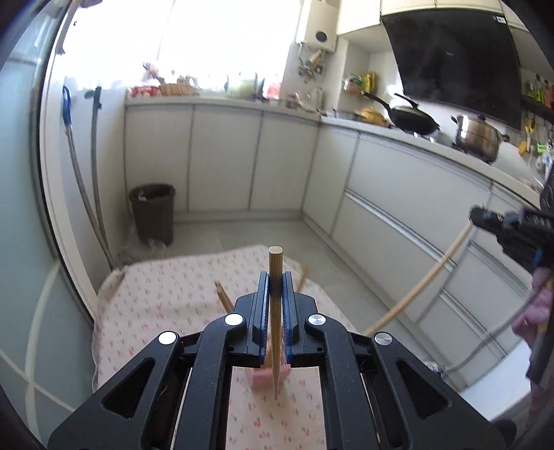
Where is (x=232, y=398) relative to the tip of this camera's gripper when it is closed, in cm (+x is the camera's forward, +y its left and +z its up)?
(16.2, 8.3, -28.4)

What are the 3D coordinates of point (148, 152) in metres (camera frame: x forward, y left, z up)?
(0.988, 0.718, 0.413)

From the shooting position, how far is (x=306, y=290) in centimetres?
60.2

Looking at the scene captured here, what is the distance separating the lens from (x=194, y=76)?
4.283ft

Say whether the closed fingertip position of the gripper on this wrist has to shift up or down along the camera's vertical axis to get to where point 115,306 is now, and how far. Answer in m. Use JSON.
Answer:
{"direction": "down", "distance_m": 0.170}

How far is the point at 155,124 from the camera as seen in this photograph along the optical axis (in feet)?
3.048

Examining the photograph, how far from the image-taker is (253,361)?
2.58 inches

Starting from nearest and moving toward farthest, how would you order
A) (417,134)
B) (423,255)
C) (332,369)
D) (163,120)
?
(332,369), (423,255), (417,134), (163,120)

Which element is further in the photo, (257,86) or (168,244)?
(257,86)

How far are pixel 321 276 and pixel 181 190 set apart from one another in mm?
942

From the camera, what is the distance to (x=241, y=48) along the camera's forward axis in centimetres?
132.8

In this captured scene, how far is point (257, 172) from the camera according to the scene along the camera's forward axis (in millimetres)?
1310

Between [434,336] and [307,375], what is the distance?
25.24 inches

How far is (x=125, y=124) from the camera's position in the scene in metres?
0.849

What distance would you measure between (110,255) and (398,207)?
3.600 ft

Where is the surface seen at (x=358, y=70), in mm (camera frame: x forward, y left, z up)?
(1361, -693, 1327)

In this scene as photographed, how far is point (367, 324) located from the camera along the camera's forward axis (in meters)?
0.812

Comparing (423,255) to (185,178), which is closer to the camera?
(423,255)

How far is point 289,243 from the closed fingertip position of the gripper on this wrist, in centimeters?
119.7

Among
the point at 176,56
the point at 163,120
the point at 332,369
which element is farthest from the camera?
the point at 176,56

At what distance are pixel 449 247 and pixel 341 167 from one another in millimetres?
746

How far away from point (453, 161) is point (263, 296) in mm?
819

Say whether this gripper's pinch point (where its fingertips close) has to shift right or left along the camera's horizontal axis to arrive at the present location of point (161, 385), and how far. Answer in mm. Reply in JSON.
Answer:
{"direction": "left", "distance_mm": 33}

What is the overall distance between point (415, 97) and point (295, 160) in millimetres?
1004

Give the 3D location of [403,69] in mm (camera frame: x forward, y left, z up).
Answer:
(956, -855, 1056)

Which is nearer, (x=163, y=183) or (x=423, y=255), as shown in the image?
(x=423, y=255)

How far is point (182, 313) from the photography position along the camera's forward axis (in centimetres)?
44.5
